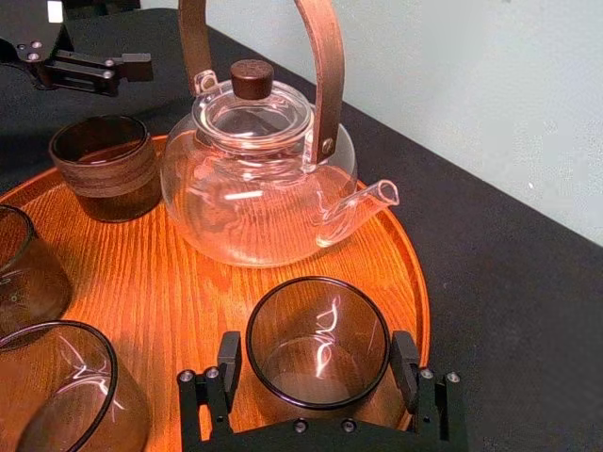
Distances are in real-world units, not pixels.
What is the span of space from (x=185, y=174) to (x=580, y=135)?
30.5cm

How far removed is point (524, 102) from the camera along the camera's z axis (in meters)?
0.313

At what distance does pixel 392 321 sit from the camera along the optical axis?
0.808 feet

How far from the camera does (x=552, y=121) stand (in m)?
0.303

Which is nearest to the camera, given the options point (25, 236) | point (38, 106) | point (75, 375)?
point (75, 375)

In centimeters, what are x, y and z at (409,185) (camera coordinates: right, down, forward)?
(10.1, -4.4, 35.5)

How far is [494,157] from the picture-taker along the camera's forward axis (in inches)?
14.02

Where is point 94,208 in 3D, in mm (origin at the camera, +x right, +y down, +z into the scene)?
(-162, -18, 285)

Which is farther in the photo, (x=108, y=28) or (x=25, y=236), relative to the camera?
(x=108, y=28)

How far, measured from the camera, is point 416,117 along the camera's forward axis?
40.4cm

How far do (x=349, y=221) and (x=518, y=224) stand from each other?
0.184 m

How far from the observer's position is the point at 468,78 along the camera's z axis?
0.341m

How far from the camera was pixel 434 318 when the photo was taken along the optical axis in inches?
9.97

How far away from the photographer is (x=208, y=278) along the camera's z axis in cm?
26.6

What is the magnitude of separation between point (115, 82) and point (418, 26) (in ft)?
0.915

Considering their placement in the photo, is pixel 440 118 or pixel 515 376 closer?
pixel 515 376

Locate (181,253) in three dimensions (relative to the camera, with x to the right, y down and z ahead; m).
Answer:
(-0.093, 0.017, 0.281)

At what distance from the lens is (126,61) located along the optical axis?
0.253 m

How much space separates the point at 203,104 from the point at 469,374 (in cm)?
24.4

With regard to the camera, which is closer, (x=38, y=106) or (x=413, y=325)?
(x=413, y=325)

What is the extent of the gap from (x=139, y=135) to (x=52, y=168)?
0.091 m

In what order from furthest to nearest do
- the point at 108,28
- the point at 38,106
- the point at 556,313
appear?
1. the point at 108,28
2. the point at 38,106
3. the point at 556,313

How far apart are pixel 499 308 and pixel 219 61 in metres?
0.495
